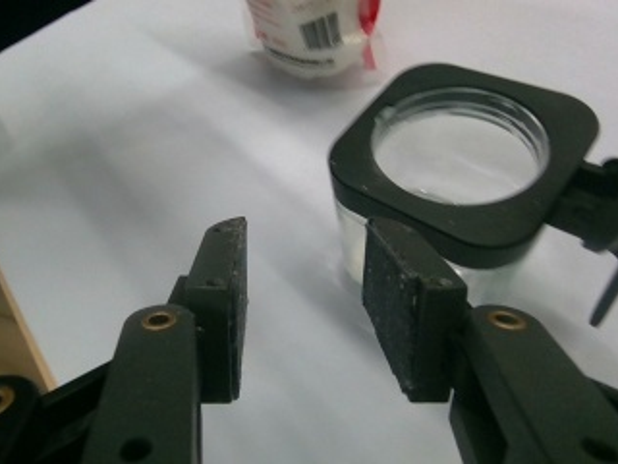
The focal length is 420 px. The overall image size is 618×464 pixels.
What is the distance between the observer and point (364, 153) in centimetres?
15.2

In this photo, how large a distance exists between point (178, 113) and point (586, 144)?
0.267 m

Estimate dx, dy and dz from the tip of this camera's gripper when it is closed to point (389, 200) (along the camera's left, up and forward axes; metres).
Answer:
(-0.027, 0.017, 0.027)

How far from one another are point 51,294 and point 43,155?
0.449 ft

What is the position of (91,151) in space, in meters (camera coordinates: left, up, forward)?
(0.169, 0.062, 0.312)

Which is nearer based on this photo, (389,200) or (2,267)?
(389,200)

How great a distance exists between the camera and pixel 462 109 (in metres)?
0.168

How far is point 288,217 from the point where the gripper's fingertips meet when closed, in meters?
0.135

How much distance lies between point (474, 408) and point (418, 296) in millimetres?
19

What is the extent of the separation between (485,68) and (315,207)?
0.503ft

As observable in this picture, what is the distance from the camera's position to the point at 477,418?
0.069m

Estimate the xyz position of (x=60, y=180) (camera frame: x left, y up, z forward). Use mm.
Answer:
(187, 39, 301)

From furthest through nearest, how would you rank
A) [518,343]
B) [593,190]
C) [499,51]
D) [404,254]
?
[499,51]
[593,190]
[404,254]
[518,343]

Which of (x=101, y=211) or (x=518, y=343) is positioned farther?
(x=101, y=211)

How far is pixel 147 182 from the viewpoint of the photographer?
0.283 meters

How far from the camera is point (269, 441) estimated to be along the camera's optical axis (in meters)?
0.181

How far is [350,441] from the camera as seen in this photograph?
0.176 metres

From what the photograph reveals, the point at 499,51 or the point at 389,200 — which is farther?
the point at 499,51

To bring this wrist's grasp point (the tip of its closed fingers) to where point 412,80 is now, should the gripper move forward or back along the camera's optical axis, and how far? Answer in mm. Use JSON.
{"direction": "forward", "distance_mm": 58}

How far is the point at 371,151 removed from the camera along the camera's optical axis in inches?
6.01

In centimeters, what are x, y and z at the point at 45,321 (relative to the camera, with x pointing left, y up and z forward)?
(15.7, -5.3, 23.6)

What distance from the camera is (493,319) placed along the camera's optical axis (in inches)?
2.77

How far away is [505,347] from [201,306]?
0.049m

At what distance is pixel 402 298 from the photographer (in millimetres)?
80

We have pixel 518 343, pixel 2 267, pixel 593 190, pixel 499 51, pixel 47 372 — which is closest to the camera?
pixel 518 343

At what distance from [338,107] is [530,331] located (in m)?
0.246

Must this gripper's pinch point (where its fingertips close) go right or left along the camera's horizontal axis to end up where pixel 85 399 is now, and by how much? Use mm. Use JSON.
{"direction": "left", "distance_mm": 34}
